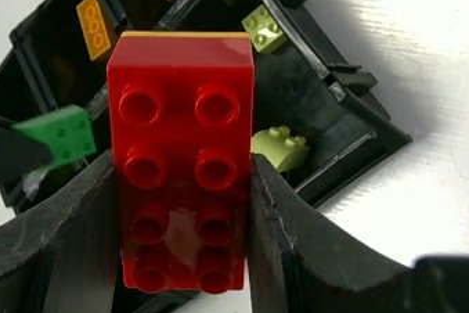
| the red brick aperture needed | 3.3 centimeters |
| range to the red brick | 12.5 centimeters |
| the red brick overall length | 6.8 centimeters |
